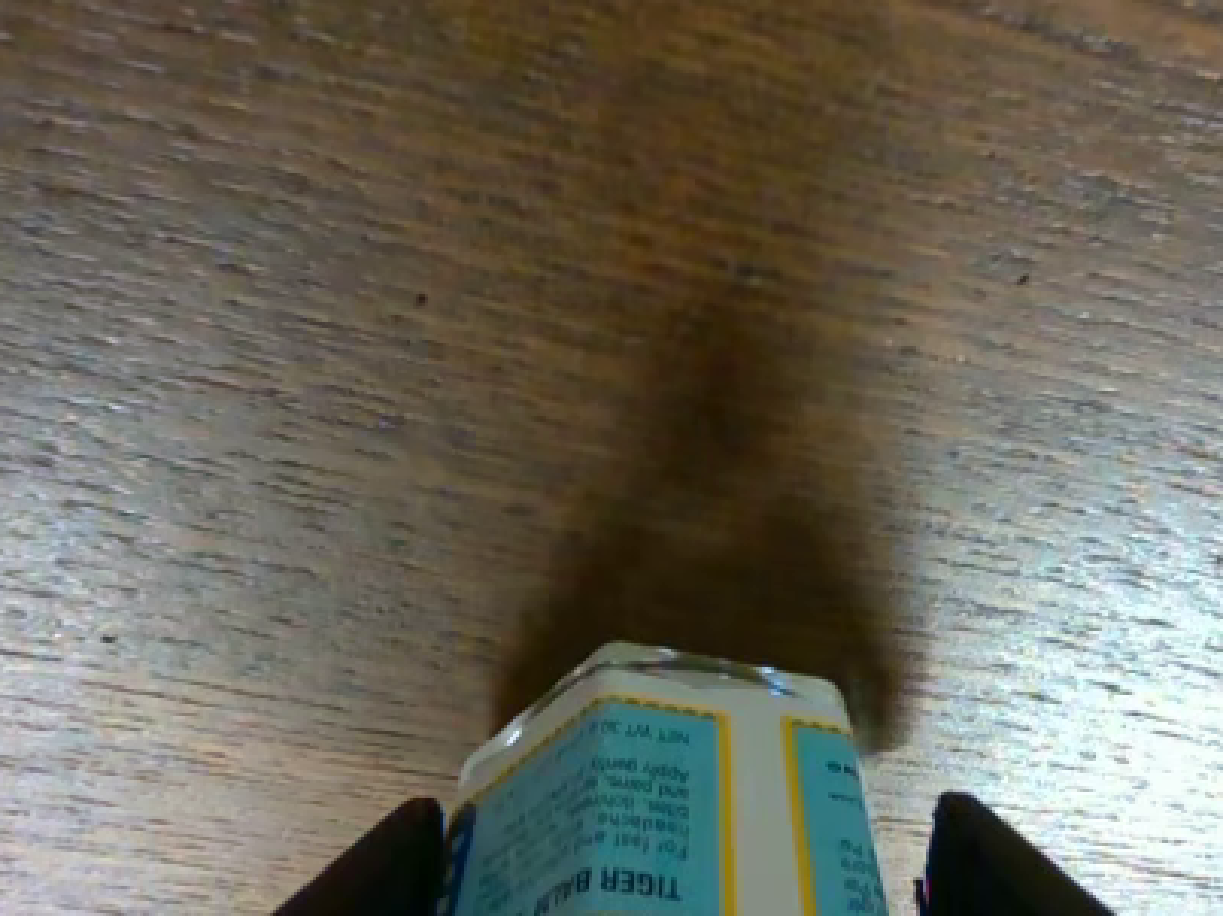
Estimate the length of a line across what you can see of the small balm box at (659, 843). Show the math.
Actual span ≈ 3.5 cm
Endpoints: (447, 843), (872, 843)
Apparent span = 872 - 447 = 425 px
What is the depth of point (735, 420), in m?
0.079
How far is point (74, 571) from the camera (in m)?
0.087
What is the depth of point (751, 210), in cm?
7.0
